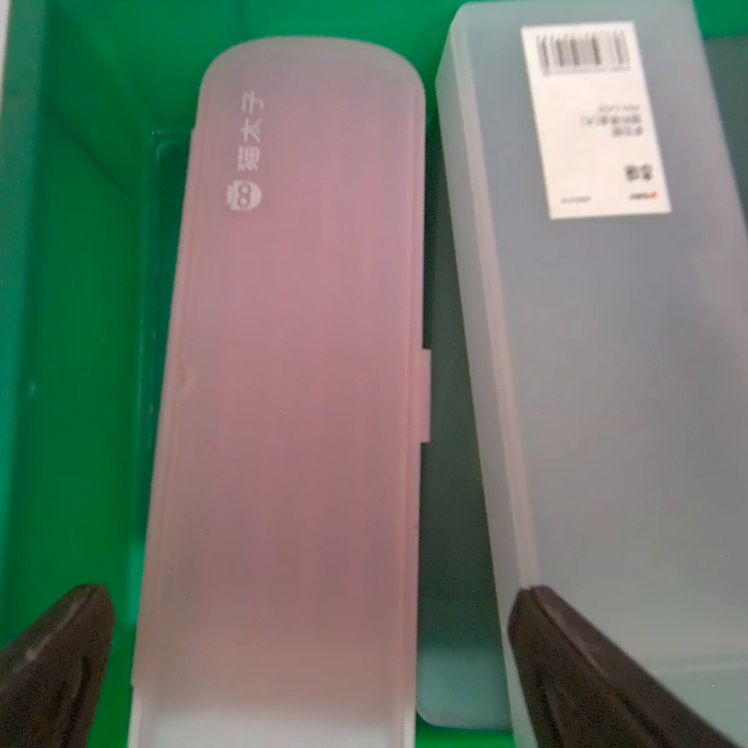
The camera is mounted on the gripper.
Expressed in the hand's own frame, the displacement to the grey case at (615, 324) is 3.0 inches to the right, 1.9 inches up and 1.8 inches forward.
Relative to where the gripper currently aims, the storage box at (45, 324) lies 3.1 inches to the left and 1.9 inches up.
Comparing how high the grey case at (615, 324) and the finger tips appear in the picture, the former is higher.
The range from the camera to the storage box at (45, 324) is 4.6 inches.
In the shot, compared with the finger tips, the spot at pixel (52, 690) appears lower.
